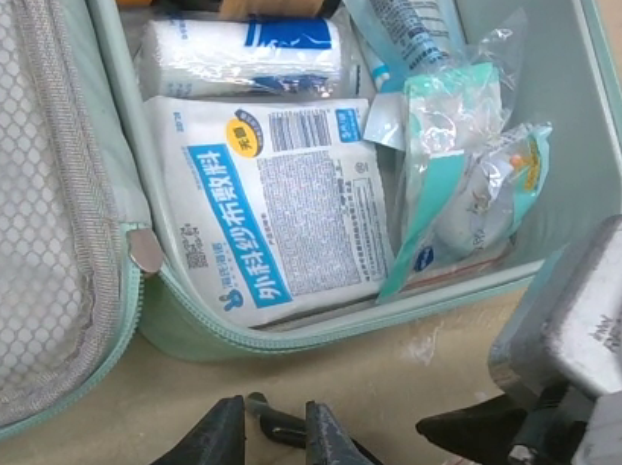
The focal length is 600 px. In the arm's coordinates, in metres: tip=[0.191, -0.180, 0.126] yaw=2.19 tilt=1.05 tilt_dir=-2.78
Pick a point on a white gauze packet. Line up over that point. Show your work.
White gauze packet: at (274, 198)
Where the gripper would land: (171, 410)
Error right in the image ~ 0.034 m
Error up in the image ~ 0.090 m
Image right, in the arm's axes = (cos(yaw), sin(yaw)) = (cos(2.19), sin(2.19)) = (-0.580, 0.814)
Image up, in the arm's axes = (-sin(yaw), cos(yaw)) = (-0.814, -0.580)
Move = error right * image right + error up * image up = 0.034 * (-0.580, 0.814) + 0.090 * (-0.814, -0.580) = (-0.093, -0.025) m
Target = tip + move = (0.191, -0.180) + (-0.093, -0.025) = (0.098, -0.205) m
Distance to move = sqrt((-0.093)**2 + (-0.025)**2) = 0.096 m
Lined up before moving (within 0.02 m)? 0.096 >= 0.02, so no
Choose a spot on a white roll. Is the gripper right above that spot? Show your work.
White roll: at (193, 60)
Where the gripper would land: (171, 410)
Error right in the image ~ -0.006 m, after correcting for the viewing angle (in raw pixels, the point is right of the landing spot)
Error up in the image ~ 0.138 m
Image right, in the arm's axes = (cos(yaw), sin(yaw)) = (cos(2.19), sin(2.19)) = (-0.580, 0.814)
Image up, in the arm's axes = (-sin(yaw), cos(yaw)) = (-0.814, -0.580)
Move = error right * image right + error up * image up = -0.006 * (-0.580, 0.814) + 0.138 * (-0.814, -0.580) = (-0.109, -0.085) m
Target = tip + move = (0.191, -0.180) + (-0.109, -0.085) = (0.082, -0.265) m
Distance to move = sqrt((-0.109)**2 + (-0.085)**2) = 0.138 m
Lined up (within 0.02 m)? 0.138 >= 0.02, so no
